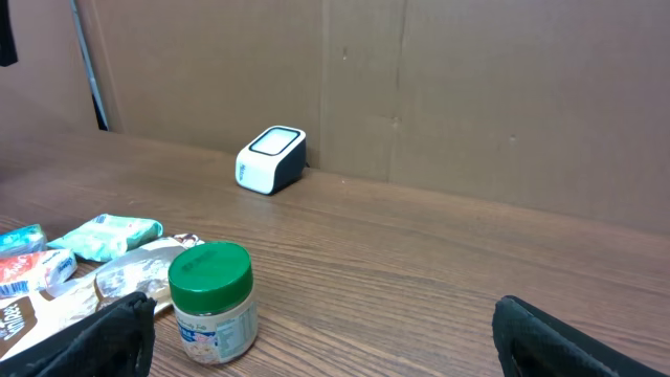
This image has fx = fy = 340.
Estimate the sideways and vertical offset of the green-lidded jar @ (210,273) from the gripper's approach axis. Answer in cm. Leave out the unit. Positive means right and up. (-9.7, -10.3)
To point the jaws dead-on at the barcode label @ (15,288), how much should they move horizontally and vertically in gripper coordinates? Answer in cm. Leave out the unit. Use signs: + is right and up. (-31.8, -16.1)
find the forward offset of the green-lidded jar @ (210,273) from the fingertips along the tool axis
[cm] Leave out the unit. 14.3
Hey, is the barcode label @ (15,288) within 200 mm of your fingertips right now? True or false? false
